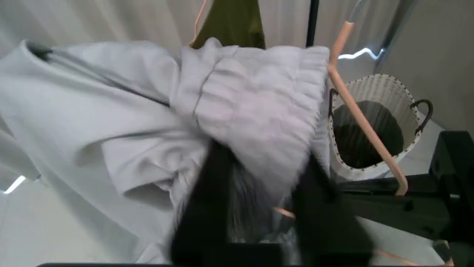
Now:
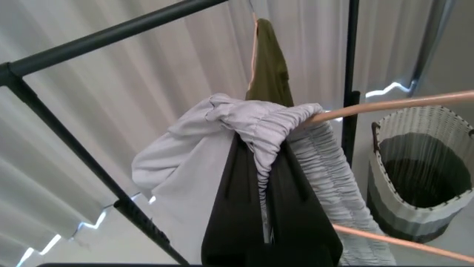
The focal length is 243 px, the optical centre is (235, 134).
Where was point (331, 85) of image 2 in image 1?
[304, 46]
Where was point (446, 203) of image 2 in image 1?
[375, 165]
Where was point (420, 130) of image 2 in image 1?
[374, 98]
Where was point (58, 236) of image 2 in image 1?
[22, 178]
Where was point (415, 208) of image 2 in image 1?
[351, 168]
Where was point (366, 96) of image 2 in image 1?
[338, 58]
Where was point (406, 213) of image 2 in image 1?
[344, 172]
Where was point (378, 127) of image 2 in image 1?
[335, 94]
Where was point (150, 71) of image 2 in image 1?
[113, 13]
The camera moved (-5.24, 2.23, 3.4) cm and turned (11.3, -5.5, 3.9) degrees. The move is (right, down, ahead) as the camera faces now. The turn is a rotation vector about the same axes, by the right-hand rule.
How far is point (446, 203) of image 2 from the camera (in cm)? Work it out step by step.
Same point in image 1: (375, 165)
Lens distortion: small
Corrected for the turn = (375, 165) rotated by (-11.3, 5.5, -3.9) degrees = (419, 208)
Parallax in x = 419 - 446 = -27 px
Pixels from centre = 419 - 235 = 184 px
Depth = (focal length × move right - pixels from centre × move ahead) / parallax = (243 × (-5.24) - 184 × 3.4) / (-27) = (-1273.32 - 625.6) / (-27) = -1898.92 / (-27) = 70.3 cm
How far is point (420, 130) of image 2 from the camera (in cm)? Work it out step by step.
Same point in image 1: (374, 98)
Lens distortion: small
Corrected for the turn = (374, 98) rotated by (-11.3, 5.5, -3.9) degrees = (403, 135)
Parallax in x = 403 - 420 = -17 px
Pixels from centre = 403 - 235 = 168 px
Depth = (focal length × move right - pixels from centre × move ahead) / parallax = (243 × (-5.24) - 168 × 3.4) / (-17) = (-1273.32 - 571.2) / (-17) = -1844.52 / (-17) = 108.5 cm
